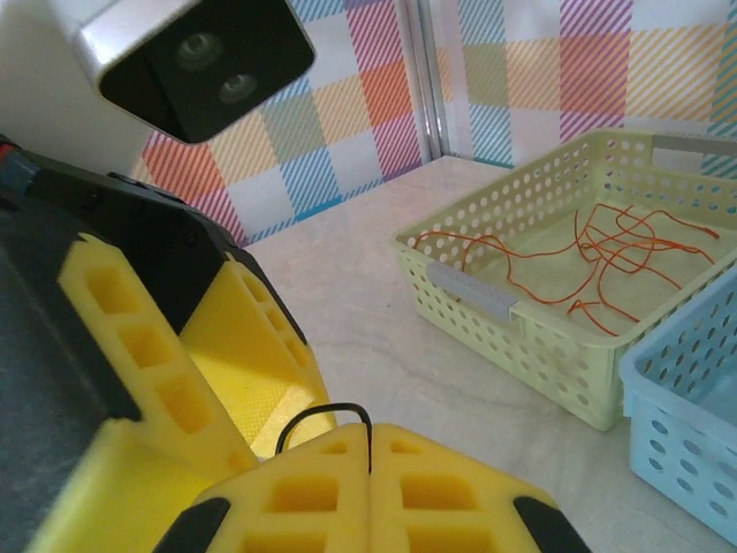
Query: Which is further off, the surface at (622, 139) or the surface at (181, 127)?
Result: the surface at (622, 139)
Query: Find the distance between the surface at (308, 320) and the camera. (in inches) Roughly is fine.
Result: 18 in
Query: Which of the surface at (486, 515) and the surface at (625, 108) is the camera farther from?
Result: the surface at (625, 108)
